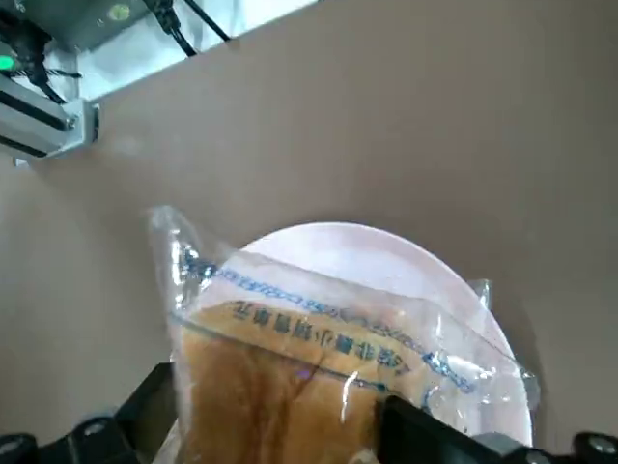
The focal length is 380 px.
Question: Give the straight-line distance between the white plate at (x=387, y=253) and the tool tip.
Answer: roughly 7.6 centimeters

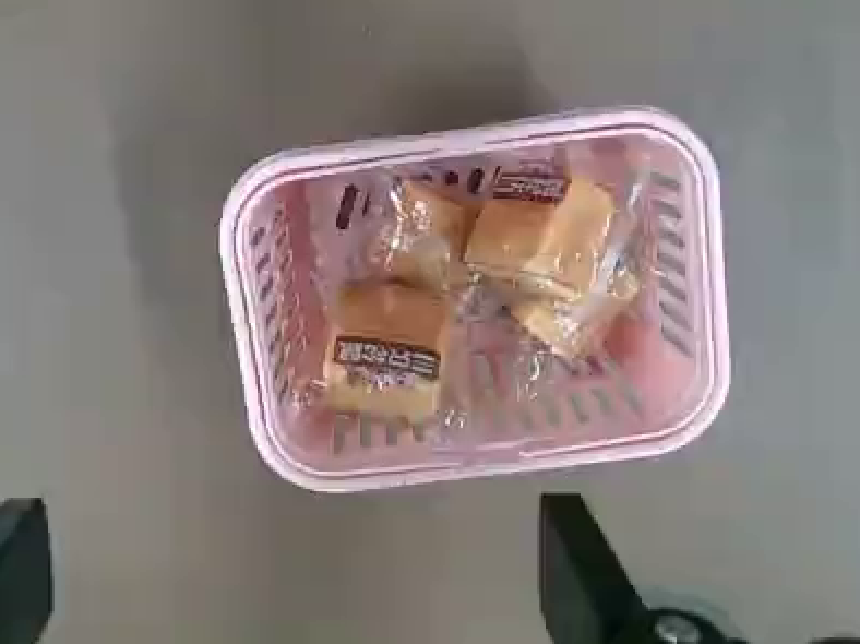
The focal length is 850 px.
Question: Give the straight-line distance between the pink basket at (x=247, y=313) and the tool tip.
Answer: roughly 32.1 centimeters

